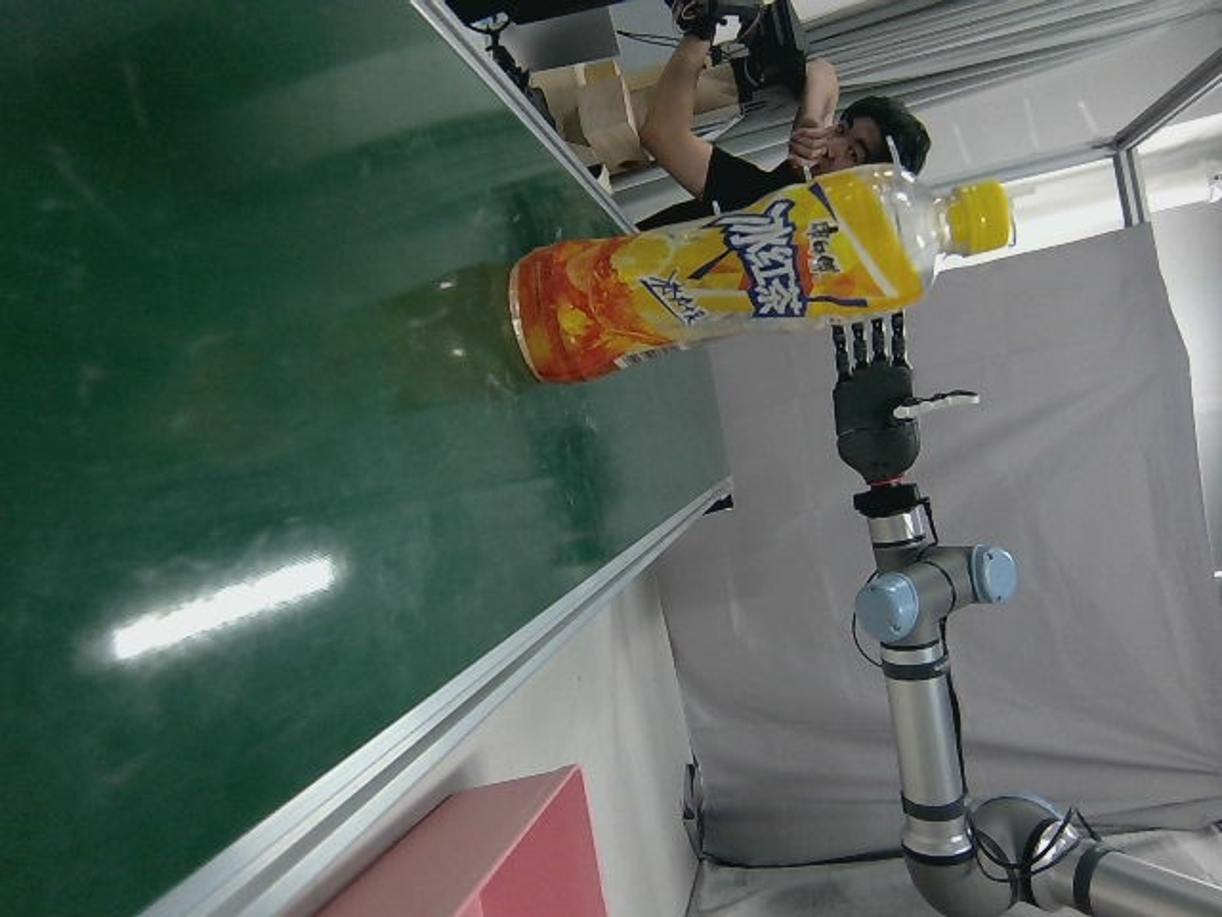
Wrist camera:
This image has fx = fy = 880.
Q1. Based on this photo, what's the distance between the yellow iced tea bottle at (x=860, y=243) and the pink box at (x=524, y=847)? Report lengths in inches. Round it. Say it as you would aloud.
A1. Twenty-one inches

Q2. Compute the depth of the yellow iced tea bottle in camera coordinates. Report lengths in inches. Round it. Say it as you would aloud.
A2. Fourteen inches

